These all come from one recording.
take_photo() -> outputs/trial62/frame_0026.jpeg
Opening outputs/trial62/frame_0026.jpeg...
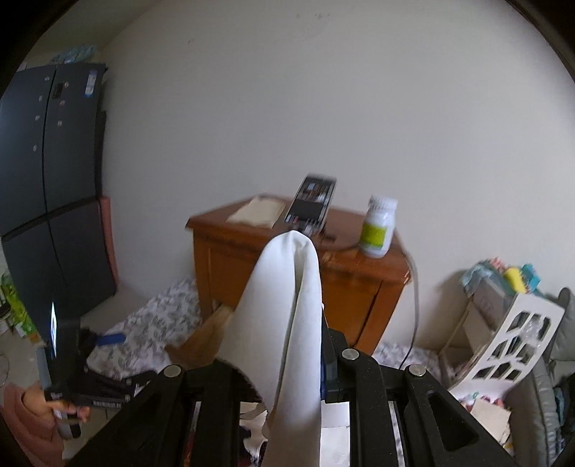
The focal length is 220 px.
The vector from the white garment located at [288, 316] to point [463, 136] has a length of thirty-two inches.
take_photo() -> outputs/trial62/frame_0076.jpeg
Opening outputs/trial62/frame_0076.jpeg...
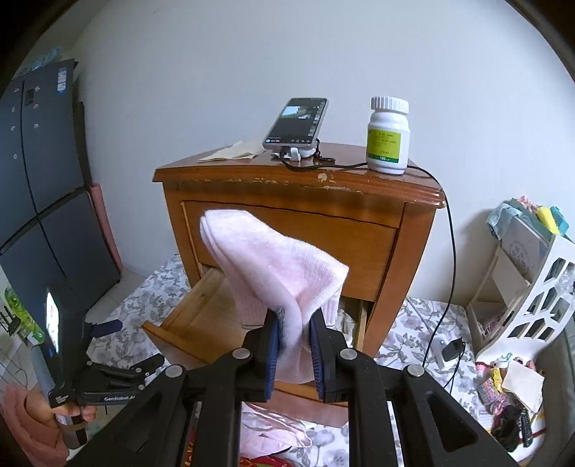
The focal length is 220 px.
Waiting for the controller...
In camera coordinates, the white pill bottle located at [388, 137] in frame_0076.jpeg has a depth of nine inches.
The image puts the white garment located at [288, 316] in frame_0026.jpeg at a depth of three inches.
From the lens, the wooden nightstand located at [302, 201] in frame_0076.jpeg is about twelve inches away.
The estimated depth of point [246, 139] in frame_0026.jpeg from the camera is twenty-nine inches.
